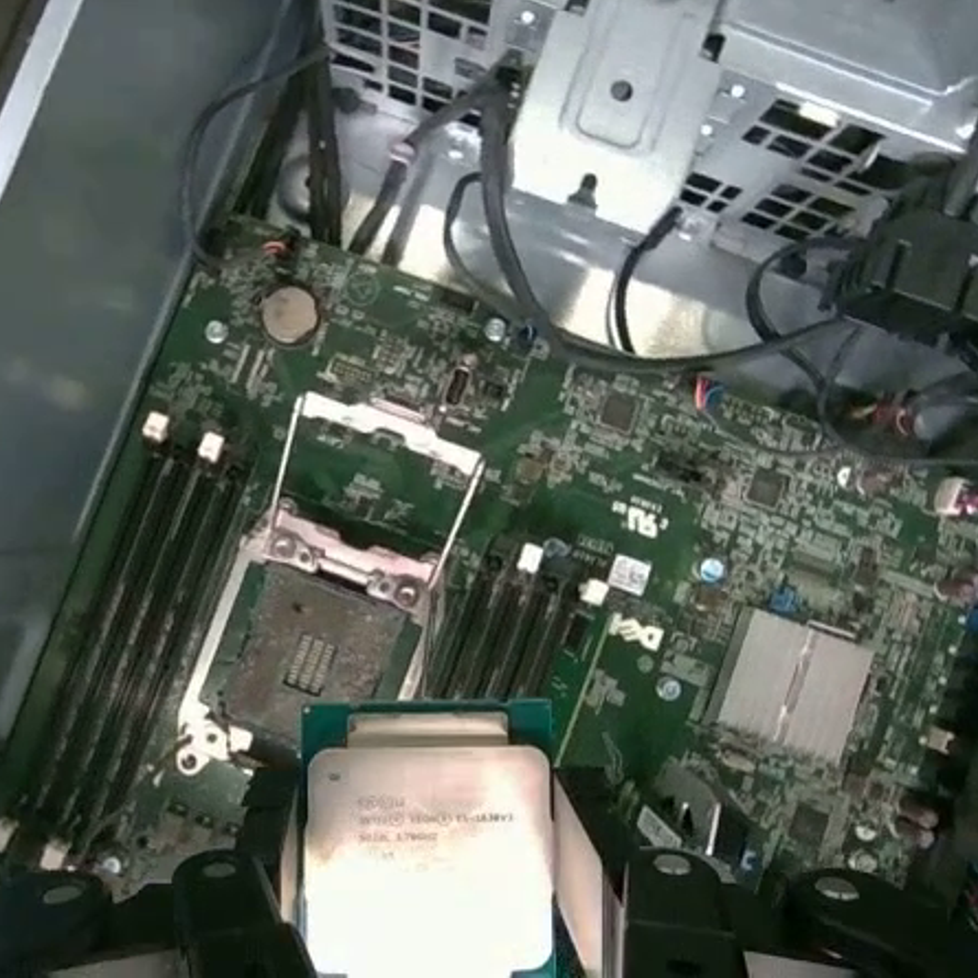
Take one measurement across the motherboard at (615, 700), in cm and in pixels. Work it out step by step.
Physical size ≈ 30.0 cm
Edge pixels: (93, 523), (902, 798)
Size in the image = √((902 - 93)² + (798 - 523)²) = 854 px
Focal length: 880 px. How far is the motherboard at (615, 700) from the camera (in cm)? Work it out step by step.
Distance = focal length · physical size / size in the image = 880 · 30.0 / 854 = 30.9 cm
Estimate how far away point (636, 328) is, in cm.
32.7
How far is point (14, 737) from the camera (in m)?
0.307
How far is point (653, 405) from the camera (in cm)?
31.2
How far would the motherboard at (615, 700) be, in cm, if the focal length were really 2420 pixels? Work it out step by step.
Distance = focal length · physical size / size in the image = 2420 · 30.0 / 854 = 85.0 cm
